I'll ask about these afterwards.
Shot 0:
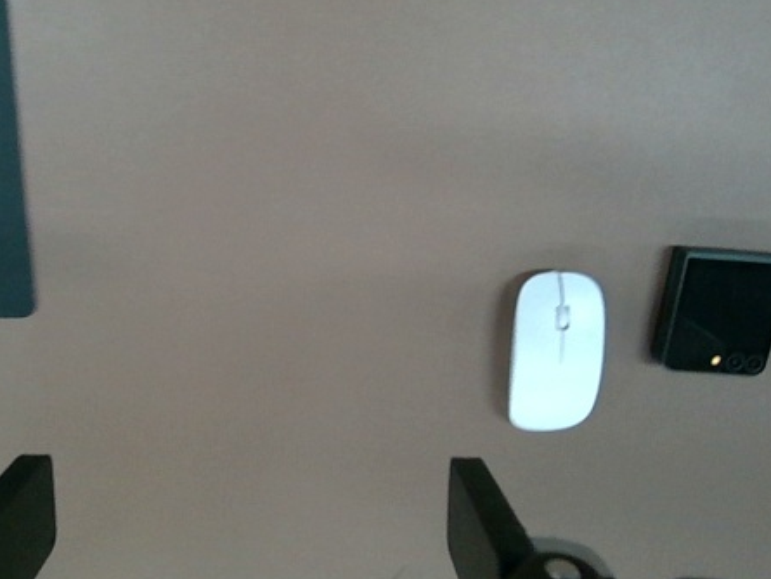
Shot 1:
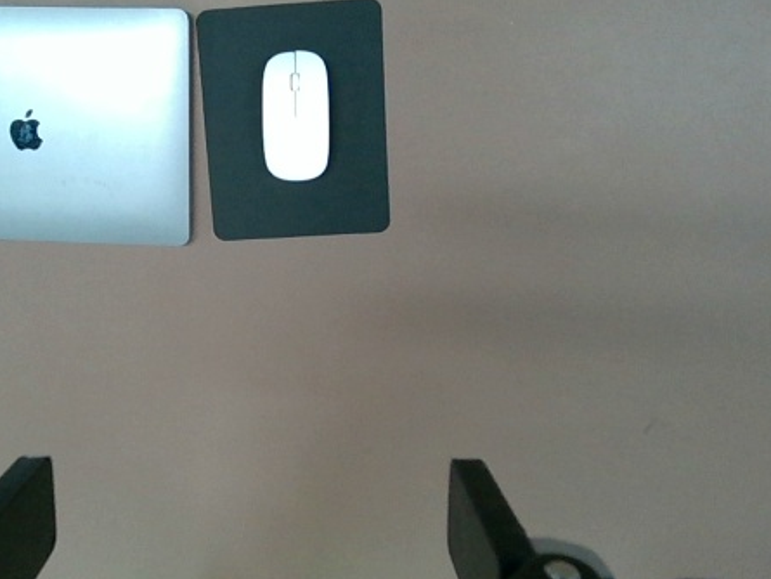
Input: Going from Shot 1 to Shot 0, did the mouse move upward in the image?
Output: No.
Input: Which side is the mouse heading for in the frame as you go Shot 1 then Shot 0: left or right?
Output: Right.
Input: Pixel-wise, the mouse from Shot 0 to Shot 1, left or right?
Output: Left.
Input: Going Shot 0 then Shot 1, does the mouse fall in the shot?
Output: No.
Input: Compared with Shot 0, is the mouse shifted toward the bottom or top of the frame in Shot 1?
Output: Top.
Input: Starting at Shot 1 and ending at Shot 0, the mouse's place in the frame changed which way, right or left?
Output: Right.
